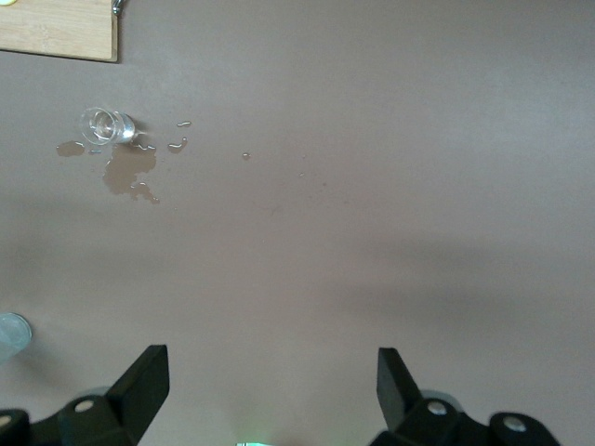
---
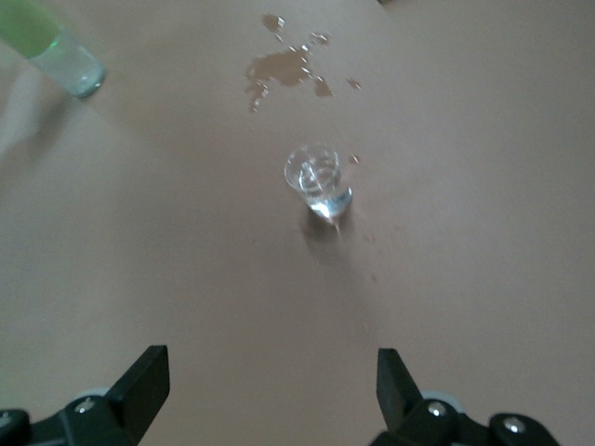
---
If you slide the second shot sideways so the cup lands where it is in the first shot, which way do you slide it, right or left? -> left
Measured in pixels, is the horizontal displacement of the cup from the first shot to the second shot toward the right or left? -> right
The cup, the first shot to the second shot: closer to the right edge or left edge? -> right edge
